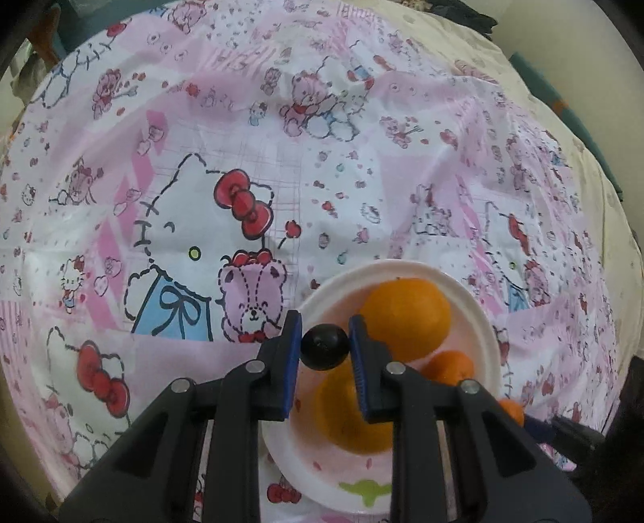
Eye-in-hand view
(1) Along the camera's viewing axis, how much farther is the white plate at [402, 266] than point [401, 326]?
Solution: Roughly 43 mm.
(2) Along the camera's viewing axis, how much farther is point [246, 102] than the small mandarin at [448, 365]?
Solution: Roughly 28 mm.
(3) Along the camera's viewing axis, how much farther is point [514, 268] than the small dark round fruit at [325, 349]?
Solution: Roughly 127 mm.
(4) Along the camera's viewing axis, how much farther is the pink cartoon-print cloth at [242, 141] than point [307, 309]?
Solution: Roughly 34 mm.
